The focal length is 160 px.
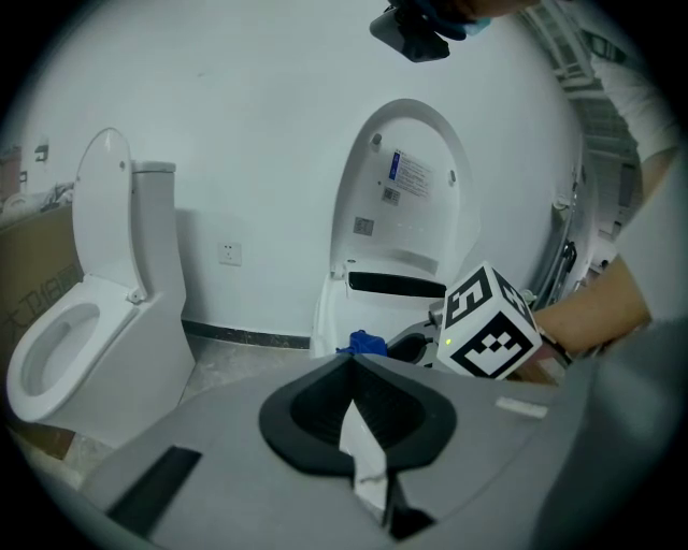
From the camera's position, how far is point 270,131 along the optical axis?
364 mm

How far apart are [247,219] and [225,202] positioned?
0.314ft

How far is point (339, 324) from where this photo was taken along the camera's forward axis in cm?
28.9

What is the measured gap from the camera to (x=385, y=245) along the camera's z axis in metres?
0.427

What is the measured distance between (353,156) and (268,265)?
1.423 ft

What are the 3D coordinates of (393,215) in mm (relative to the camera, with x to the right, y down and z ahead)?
(131, -158, 412)

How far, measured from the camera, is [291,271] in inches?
22.15

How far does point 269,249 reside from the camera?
517 mm

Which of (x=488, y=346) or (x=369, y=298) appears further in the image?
(x=369, y=298)

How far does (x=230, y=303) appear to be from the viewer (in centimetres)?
57.4

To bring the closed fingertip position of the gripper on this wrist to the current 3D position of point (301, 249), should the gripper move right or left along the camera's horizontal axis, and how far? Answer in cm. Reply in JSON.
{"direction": "left", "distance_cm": 15.6}

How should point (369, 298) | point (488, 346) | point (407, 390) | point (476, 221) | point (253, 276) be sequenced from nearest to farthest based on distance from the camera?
point (407, 390) < point (488, 346) < point (369, 298) < point (476, 221) < point (253, 276)

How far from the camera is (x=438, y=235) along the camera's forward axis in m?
0.458

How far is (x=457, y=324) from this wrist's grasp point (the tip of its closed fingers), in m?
0.086

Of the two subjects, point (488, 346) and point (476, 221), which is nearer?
point (488, 346)

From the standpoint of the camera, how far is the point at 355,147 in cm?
31.3

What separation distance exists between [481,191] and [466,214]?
0.923 ft

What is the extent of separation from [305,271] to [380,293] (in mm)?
311

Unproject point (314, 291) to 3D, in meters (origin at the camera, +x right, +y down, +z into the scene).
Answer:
(-0.118, 0.068, 0.612)

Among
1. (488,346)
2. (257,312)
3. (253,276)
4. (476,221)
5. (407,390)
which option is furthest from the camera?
(257,312)

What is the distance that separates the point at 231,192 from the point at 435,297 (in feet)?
2.244

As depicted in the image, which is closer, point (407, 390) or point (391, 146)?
point (407, 390)

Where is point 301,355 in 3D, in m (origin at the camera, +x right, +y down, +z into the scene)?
(-0.208, 0.389, 0.714)

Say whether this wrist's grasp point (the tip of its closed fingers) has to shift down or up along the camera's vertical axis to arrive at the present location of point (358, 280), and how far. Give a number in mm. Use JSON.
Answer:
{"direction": "up", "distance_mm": 38}

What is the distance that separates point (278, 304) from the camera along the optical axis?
0.611 metres

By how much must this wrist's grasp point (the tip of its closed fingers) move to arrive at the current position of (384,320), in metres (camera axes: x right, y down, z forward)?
(0.077, 0.048, 0.228)

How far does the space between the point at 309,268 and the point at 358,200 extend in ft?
0.971
